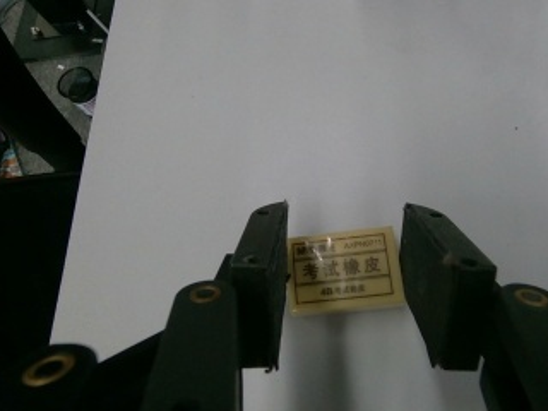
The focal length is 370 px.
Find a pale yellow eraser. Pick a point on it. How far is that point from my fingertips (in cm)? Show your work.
Where the fingertips would meet: pixel (336, 234), depth ≈ 11.2 cm
Pale yellow eraser: pixel (345, 271), depth ≈ 10.7 cm
Ahead = object depth - fingertip depth = 10.7 - 11.2 = -0.5 cm
Right of the fingertips ≈ 0.2 cm
Down from the fingertips ≈ 1.0 cm
Total distance = √(ahead² + right² + down²) = √((-0.5)² + 0.2² + 1.0²) = 1.1 cm
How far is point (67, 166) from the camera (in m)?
0.42
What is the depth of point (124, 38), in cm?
16.5
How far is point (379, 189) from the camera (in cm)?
12.7
